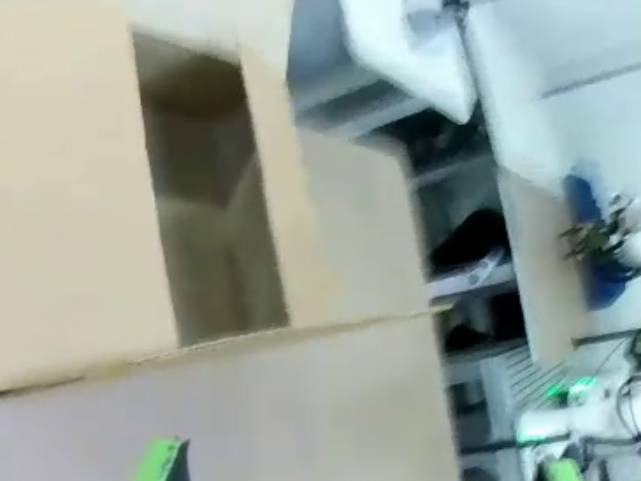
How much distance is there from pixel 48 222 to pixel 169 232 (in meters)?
0.239

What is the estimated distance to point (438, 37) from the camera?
1.488 metres

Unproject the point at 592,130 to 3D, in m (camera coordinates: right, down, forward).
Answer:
(1.355, -0.571, 2.971)

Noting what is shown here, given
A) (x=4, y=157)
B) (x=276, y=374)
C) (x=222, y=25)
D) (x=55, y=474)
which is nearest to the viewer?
(x=4, y=157)

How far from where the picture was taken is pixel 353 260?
2.852 feet

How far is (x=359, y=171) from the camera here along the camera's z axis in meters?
0.949

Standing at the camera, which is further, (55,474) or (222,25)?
(222,25)

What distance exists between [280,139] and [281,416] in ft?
0.982

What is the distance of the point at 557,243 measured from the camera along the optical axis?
81.63 inches

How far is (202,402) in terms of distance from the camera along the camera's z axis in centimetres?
57.2

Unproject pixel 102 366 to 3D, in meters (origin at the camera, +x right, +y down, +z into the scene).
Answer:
(-0.124, 0.069, 0.342)

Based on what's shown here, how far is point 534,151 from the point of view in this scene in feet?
6.997

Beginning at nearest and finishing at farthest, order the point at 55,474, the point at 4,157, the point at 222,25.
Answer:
the point at 4,157
the point at 55,474
the point at 222,25

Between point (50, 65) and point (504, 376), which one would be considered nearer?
point (50, 65)

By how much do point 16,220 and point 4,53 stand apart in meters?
0.107

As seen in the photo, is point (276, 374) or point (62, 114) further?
point (276, 374)

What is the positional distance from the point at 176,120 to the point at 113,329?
0.326 meters

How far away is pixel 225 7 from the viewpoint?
1.746ft

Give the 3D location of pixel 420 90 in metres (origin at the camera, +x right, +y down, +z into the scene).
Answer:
(0.205, -0.312, 1.282)

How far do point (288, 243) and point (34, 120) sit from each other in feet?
0.758

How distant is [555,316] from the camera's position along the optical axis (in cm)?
182.7

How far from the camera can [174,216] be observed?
0.591 meters

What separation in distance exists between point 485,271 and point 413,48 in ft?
2.441
